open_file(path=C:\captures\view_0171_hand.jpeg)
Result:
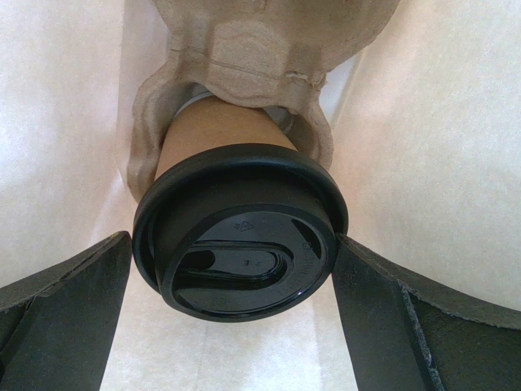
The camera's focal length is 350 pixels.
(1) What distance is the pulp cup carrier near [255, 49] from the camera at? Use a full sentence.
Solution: The pulp cup carrier near [255, 49] has a depth from the camera of 6.3 inches.
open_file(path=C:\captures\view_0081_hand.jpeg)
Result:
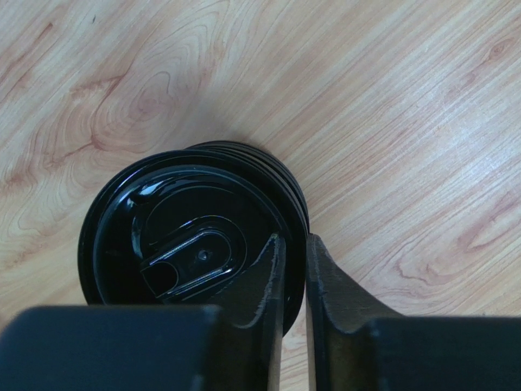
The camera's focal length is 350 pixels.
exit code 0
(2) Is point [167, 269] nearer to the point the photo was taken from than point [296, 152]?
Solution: Yes
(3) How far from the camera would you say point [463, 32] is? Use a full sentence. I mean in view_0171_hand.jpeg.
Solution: By my estimate, point [463, 32] is 7.2 inches from the camera.
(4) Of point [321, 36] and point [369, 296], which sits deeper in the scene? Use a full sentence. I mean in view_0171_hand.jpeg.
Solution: Of point [321, 36] and point [369, 296], the more remote from the camera is point [321, 36].
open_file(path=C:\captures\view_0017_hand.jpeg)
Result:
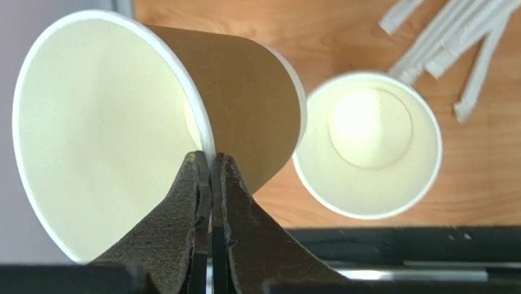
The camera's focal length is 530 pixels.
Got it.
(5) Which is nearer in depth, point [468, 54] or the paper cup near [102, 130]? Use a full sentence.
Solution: Checking point [468, 54] against the paper cup near [102, 130], the one with less depth is the paper cup near [102, 130].
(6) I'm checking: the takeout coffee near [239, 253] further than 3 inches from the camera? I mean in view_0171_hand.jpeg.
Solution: Yes
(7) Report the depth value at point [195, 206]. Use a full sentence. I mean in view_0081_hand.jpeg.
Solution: The distance between the lens and point [195, 206] is 6.1 inches.
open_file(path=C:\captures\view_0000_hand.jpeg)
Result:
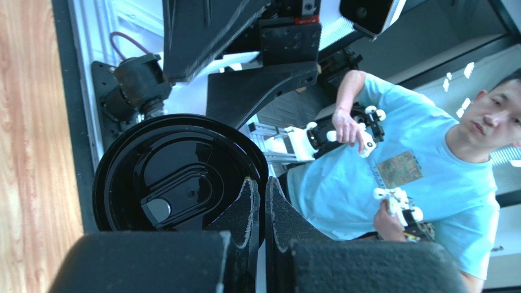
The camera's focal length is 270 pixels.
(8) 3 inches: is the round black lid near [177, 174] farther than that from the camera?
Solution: Yes
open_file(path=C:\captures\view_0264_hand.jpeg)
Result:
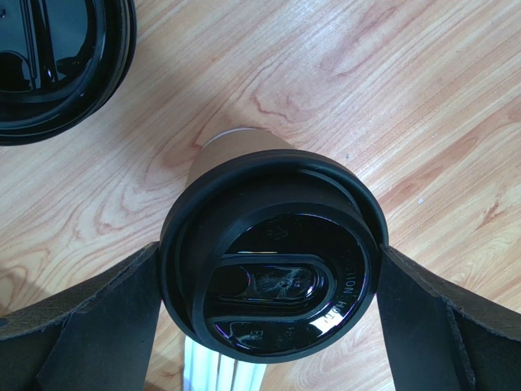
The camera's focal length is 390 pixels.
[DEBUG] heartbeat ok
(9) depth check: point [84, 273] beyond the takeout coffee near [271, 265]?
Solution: Yes
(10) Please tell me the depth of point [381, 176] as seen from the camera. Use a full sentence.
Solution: The estimated depth of point [381, 176] from the camera is 9.5 inches.
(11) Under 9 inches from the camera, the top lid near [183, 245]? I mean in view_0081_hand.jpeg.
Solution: Yes
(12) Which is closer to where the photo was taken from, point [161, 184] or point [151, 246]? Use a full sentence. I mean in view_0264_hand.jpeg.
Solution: Of point [151, 246] and point [161, 184], the one nearer the lens is point [151, 246].
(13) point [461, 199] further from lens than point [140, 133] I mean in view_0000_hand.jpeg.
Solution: Yes
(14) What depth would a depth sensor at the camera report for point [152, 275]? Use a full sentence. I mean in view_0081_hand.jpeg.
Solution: Point [152, 275] lies at roughly 6.2 inches from the camera.
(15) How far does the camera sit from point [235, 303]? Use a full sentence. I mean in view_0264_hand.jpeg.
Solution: Point [235, 303] appears at a camera distance of 5.2 inches.
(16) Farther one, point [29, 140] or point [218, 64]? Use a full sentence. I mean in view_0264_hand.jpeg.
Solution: From the camera's viewpoint, the farther of point [29, 140] and point [218, 64] is point [218, 64].
